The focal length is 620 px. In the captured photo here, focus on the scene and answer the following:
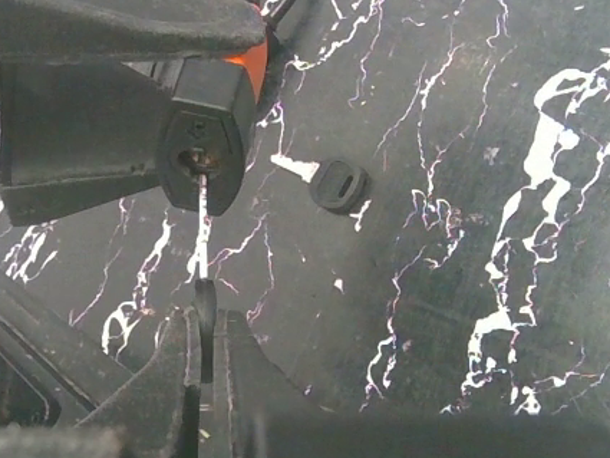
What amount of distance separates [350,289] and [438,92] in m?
0.100

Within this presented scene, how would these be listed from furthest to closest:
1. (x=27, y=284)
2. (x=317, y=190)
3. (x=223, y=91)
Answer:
1. (x=27, y=284)
2. (x=317, y=190)
3. (x=223, y=91)

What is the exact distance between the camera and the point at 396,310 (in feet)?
0.907

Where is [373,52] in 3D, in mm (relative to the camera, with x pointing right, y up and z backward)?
(34, 90, -329)

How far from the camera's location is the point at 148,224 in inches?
15.18

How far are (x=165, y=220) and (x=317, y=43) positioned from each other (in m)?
0.137

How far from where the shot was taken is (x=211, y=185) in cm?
16.5

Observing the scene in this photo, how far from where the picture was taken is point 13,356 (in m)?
0.426

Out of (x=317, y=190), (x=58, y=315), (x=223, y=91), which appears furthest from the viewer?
(x=58, y=315)

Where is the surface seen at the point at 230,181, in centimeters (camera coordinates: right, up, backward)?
(-2.0, 1.2, -16.4)

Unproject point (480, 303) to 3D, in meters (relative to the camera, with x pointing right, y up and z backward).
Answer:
(0.068, -0.030, -0.258)

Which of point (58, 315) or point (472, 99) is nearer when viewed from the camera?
point (472, 99)

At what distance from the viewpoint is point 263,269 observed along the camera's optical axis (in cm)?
32.4

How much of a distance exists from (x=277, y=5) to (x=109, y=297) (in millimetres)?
206

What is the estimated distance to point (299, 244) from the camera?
0.317 meters

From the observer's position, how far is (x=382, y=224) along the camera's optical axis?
29.4 centimetres

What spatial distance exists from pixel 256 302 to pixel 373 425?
0.287 m

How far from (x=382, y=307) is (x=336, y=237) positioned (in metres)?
0.044

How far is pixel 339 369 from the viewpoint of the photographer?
11.13 inches

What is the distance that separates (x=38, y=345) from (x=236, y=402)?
381 millimetres

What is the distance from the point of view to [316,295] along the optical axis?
30.1 cm

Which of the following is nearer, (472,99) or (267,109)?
(472,99)
